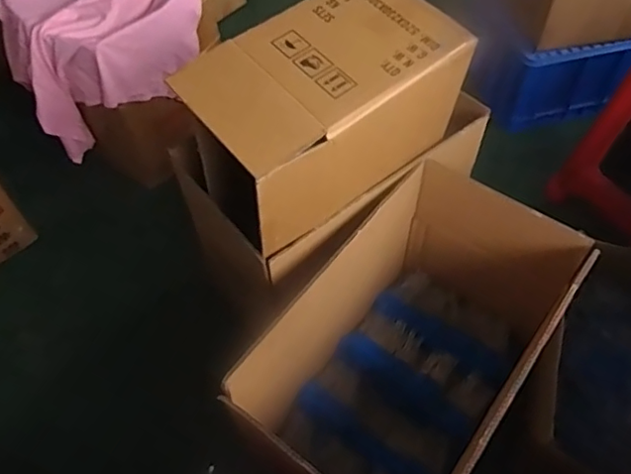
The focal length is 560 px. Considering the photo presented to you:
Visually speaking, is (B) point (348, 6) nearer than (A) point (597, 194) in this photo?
Yes

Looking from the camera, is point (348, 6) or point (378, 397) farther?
point (378, 397)

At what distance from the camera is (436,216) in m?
1.131

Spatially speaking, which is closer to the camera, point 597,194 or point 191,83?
point 191,83

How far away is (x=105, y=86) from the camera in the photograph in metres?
1.314

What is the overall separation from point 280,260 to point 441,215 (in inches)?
14.62

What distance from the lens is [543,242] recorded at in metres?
0.969

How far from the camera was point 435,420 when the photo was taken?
1088mm

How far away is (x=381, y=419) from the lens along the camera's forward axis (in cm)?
109.8

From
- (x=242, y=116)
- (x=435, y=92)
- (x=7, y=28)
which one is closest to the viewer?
(x=242, y=116)

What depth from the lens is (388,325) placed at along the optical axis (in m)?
1.197

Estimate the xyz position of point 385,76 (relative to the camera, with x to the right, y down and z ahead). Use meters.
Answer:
(0.102, -0.234, 0.798)

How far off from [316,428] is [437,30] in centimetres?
75.8

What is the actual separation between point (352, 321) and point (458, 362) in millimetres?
226

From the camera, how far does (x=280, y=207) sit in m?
0.809

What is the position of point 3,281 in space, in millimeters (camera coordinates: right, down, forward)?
(-864, 119, 1537)

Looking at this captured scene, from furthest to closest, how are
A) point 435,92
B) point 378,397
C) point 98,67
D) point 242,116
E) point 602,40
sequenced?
point 602,40, point 98,67, point 378,397, point 435,92, point 242,116

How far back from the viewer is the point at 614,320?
115.1 cm

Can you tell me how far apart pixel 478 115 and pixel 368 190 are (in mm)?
288

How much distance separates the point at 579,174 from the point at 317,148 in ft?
3.290

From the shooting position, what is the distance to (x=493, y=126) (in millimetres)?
1726

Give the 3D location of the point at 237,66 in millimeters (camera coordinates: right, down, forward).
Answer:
(-113, -246, 783)

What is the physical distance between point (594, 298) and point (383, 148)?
0.632 meters
